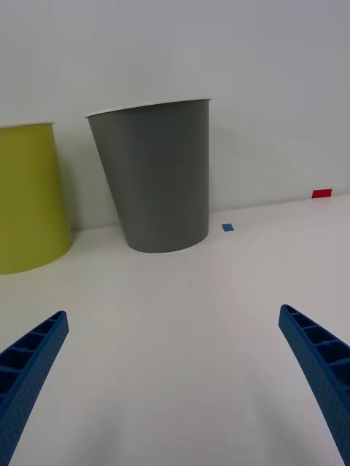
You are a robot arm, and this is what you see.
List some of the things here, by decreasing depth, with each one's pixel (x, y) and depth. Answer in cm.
- yellow-green bin: [34, 226], 46.8 cm
- gray bin: [154, 157], 40.9 cm

